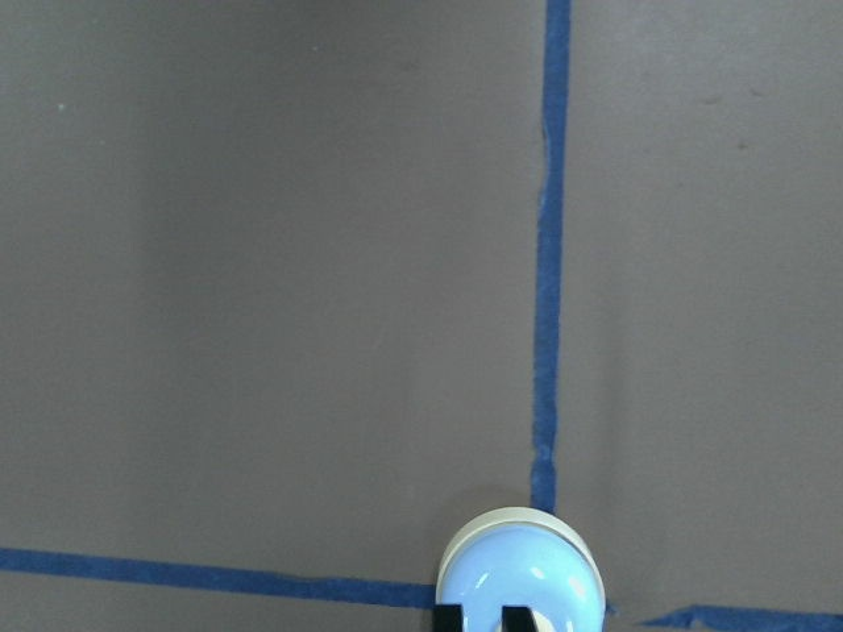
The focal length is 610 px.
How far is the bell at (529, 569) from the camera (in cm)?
22.6
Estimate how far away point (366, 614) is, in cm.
25.2
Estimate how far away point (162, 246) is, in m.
0.264
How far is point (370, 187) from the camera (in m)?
0.256
